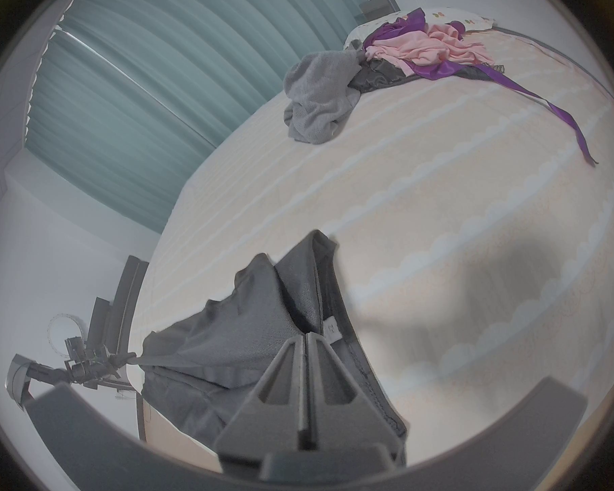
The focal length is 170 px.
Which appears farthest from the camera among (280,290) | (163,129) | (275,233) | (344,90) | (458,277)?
(163,129)

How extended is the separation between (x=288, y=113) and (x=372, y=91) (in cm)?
20.9

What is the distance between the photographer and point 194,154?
1.348m

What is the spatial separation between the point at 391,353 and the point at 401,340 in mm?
12

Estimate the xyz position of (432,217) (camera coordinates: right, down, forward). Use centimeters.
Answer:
(10.9, -2.5, 13.3)

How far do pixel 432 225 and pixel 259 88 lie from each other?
5.111ft

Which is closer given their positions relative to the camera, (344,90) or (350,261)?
(350,261)

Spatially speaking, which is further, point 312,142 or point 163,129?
point 163,129

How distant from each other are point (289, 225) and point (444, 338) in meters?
0.200

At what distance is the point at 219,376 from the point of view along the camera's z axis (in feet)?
0.571

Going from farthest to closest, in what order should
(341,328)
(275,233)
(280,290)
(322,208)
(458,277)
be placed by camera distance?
(275,233), (322,208), (280,290), (341,328), (458,277)

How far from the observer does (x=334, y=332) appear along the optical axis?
5.40 inches

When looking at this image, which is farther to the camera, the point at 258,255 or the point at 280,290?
the point at 258,255

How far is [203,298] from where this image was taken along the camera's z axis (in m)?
0.277

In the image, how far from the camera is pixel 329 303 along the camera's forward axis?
150mm

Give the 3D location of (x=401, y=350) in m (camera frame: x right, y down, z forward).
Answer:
(0.068, 0.076, 0.106)

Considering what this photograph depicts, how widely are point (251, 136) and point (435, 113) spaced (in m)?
0.644

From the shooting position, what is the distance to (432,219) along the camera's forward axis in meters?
0.132

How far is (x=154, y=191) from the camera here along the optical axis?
1.561 m

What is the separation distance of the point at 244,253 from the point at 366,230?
0.595 feet

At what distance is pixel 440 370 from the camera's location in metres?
0.084

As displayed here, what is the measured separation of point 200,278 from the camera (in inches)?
12.45

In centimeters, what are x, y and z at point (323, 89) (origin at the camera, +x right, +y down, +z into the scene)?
(3.0, -26.5, 23.8)
